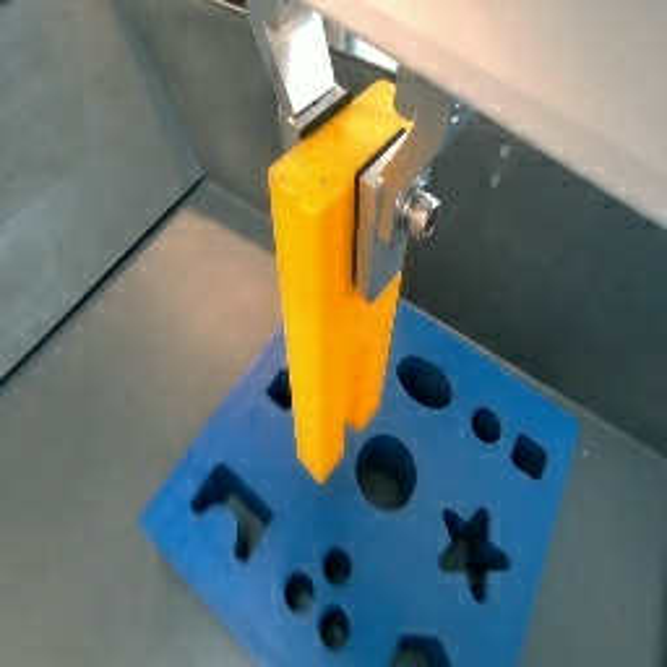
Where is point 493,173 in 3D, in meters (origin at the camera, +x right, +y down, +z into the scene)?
(0.138, -0.099, 0.333)

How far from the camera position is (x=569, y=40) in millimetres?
59

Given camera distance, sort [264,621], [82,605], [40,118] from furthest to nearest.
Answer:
[40,118] > [82,605] > [264,621]

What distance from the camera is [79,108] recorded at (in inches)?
16.19

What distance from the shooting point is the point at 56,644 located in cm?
27.4

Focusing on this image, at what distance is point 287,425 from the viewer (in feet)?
0.98

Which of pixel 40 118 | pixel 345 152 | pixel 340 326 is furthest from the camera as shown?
pixel 40 118

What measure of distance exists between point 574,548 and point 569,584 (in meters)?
0.02

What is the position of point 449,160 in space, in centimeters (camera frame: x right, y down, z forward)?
(10.6, -11.1, 34.7)

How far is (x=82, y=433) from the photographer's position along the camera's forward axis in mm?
344

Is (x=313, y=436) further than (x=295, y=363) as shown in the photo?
Yes

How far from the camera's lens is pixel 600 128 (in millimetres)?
61

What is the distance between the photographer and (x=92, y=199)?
41.6 cm

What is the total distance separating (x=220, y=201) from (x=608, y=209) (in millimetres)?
386

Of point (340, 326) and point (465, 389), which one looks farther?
point (465, 389)

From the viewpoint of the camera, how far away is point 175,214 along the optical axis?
47.1cm

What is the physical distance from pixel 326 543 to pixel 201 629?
0.341 ft

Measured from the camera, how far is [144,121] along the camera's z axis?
453mm

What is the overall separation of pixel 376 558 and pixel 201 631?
13.0 cm

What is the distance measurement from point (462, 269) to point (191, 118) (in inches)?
12.98

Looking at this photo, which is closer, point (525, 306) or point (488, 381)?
point (488, 381)

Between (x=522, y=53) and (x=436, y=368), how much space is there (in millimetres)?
273

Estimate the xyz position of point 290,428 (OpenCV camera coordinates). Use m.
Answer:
(-0.026, 0.052, 0.297)
